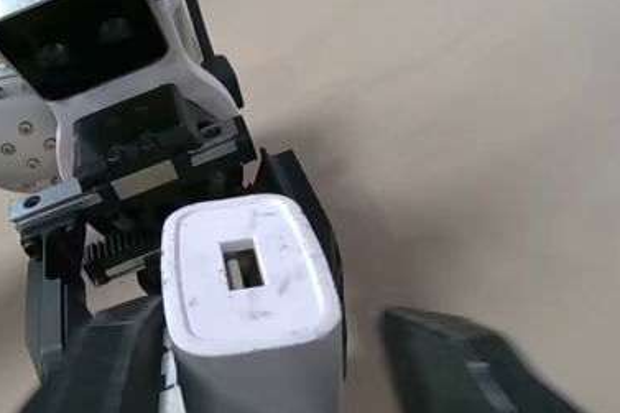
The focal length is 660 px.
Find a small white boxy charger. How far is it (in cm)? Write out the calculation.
Location: (254, 323)
Edges: (182, 391), (343, 364)
Size in the image = sqrt((343 - 182)^2 + (391 - 364)^2) = 163 px
Physical size: about 2.3 cm
Distance = focal length * physical size / size in the image = 660 * 2.3 / 163 = 9.3 cm
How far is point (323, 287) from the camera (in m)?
0.093
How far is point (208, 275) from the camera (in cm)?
9.8
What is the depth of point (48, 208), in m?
0.196
